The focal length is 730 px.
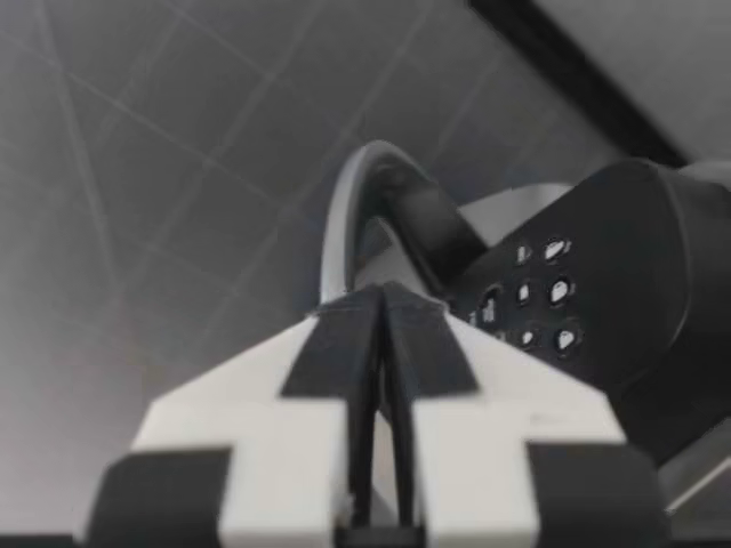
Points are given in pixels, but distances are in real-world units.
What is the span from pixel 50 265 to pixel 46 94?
0.079 m

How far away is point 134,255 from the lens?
35.9 centimetres

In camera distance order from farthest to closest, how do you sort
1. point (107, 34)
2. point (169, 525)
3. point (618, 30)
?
point (618, 30), point (107, 34), point (169, 525)

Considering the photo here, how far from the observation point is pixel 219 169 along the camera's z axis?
0.362m

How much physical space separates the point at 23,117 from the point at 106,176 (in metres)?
0.042

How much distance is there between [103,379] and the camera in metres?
0.374

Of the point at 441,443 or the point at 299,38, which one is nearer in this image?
the point at 441,443

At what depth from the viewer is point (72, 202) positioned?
13.21 inches

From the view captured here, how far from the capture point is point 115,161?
33.8 centimetres

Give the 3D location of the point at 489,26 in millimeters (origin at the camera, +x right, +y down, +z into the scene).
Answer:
(53, -128, 381)

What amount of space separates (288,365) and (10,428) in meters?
0.341

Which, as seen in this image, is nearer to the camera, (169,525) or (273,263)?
(169,525)

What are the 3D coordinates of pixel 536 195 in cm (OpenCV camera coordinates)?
(6.2, -3.2, 30.7)

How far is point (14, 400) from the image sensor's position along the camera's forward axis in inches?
14.08

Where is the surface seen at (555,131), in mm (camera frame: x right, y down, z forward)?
(95, -79, 415)

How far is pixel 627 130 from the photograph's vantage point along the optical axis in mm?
415

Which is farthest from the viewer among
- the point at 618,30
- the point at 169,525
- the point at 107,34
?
the point at 618,30

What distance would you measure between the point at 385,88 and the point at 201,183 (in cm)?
10.5

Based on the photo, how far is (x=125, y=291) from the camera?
363 mm

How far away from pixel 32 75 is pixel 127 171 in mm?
56

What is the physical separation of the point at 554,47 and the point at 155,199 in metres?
0.217

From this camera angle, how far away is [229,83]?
1.140 ft

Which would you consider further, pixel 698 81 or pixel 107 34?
pixel 698 81
